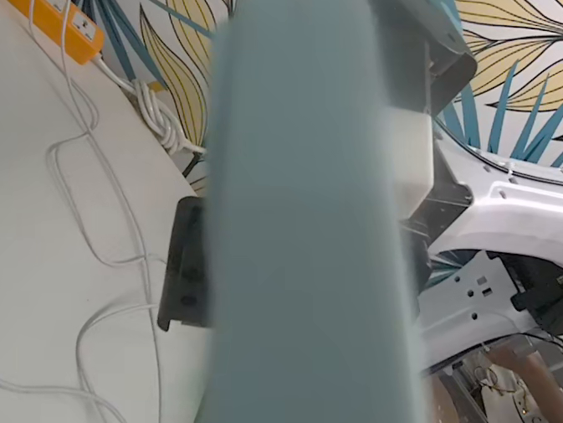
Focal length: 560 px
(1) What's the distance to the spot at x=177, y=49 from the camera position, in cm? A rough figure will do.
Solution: approx. 79cm
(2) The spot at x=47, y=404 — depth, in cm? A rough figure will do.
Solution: approx. 47cm
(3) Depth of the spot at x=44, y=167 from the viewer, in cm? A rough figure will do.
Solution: approx. 58cm
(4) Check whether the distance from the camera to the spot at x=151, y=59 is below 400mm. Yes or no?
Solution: no
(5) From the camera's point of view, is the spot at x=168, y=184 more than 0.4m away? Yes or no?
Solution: yes
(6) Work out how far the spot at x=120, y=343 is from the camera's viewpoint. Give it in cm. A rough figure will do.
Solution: approx. 57cm
